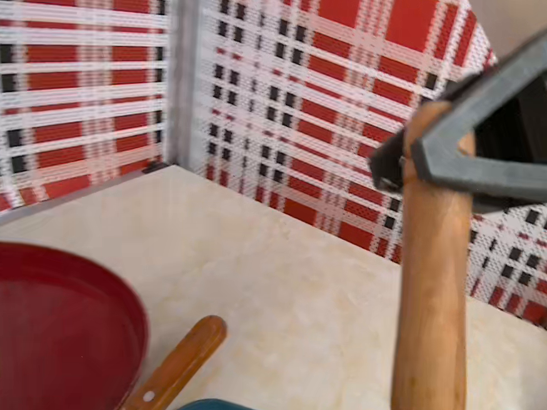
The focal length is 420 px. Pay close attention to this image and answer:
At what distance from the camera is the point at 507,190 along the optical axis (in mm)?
141

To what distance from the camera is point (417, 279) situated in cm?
14.3

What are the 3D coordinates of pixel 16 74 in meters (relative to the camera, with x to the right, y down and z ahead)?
(-0.303, -0.150, 0.639)

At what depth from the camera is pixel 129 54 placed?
75.4cm

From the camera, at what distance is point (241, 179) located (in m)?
0.86

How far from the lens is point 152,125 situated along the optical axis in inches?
33.01

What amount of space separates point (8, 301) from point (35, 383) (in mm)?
111

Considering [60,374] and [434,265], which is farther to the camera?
[60,374]

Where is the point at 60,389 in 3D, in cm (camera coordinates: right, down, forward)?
(-17.2, 14.9, 41.3)

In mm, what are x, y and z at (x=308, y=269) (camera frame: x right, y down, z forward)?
(54, 88, 611)

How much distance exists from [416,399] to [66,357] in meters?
0.39

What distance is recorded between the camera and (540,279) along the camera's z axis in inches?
24.27

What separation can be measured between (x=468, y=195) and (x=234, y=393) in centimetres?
34.5

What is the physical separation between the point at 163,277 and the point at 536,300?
0.58 meters

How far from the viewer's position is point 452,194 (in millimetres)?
145

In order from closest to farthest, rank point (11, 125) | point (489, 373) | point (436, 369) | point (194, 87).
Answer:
point (436, 369) → point (489, 373) → point (11, 125) → point (194, 87)

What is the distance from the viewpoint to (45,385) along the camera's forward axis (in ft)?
1.36

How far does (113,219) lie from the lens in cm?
65.7

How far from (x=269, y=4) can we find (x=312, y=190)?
0.30 metres

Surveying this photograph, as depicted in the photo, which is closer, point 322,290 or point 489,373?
point 489,373

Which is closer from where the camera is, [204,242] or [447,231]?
[447,231]

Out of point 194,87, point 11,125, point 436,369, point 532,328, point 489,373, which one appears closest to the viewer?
point 436,369

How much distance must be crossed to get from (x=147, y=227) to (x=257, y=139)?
0.865ft
